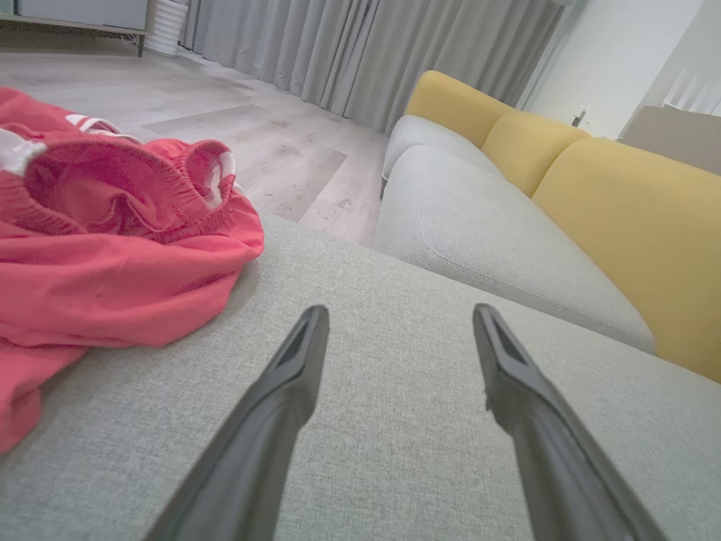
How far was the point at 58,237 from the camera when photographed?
18.3 centimetres

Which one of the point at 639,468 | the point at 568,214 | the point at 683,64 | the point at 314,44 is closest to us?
the point at 639,468

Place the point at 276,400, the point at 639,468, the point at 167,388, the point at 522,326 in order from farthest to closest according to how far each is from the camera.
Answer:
1. the point at 522,326
2. the point at 639,468
3. the point at 167,388
4. the point at 276,400

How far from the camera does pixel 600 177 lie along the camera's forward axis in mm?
1151

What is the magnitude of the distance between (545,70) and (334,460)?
359.0 cm

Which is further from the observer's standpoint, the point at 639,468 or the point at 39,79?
the point at 39,79

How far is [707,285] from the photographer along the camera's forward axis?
0.651m

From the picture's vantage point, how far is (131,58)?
2400mm

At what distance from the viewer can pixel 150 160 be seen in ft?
0.745

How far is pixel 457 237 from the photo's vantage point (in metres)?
0.668

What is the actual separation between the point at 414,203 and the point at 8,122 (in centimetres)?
70.4

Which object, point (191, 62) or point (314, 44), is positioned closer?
point (191, 62)

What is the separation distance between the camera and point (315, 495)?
0.570 feet

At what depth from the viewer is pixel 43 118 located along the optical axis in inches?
8.59

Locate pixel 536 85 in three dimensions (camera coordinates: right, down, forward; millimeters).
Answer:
(1481, -1566, 2987)

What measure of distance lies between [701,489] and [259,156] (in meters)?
1.795

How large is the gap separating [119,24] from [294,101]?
1.297 m

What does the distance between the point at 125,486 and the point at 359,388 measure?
0.127 meters

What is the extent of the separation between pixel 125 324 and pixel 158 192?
0.291 feet

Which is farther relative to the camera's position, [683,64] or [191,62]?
[191,62]

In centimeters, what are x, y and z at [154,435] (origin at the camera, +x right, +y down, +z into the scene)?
(-9.6, 7.7, 17.6)

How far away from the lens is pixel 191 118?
1857mm

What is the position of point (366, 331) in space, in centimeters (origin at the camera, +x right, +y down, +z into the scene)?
(0.5, 4.8, 28.7)
